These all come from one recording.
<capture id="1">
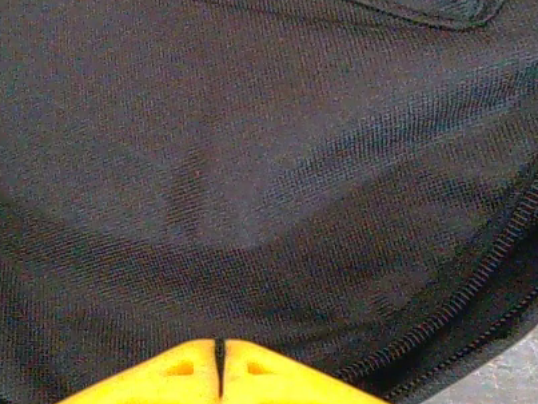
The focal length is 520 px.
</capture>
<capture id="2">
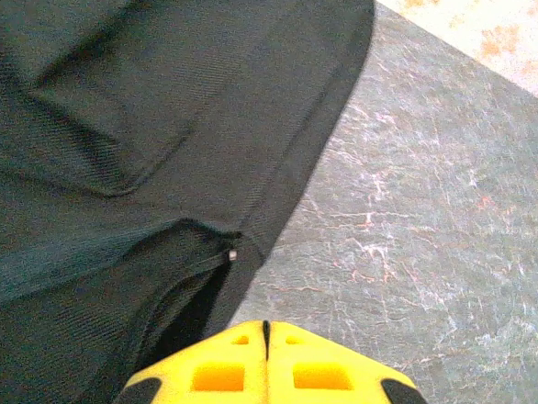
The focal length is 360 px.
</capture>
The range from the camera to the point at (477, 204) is 385 millimetres.
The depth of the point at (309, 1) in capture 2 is 223 millimetres.
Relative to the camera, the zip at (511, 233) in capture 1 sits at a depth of 155 millimetres.
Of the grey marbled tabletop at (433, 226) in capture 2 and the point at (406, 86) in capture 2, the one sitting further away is the point at (406, 86) in capture 2.
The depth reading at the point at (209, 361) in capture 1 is 83 millimetres.
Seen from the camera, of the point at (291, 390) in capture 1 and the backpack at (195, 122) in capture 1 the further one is the backpack at (195, 122) in capture 1.
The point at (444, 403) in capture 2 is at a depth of 265 millimetres.
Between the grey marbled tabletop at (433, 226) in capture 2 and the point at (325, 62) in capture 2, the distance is 208 millimetres.
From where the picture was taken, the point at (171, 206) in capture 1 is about 164 millimetres away.
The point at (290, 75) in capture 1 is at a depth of 170 millimetres.
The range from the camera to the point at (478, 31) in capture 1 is 164 millimetres.
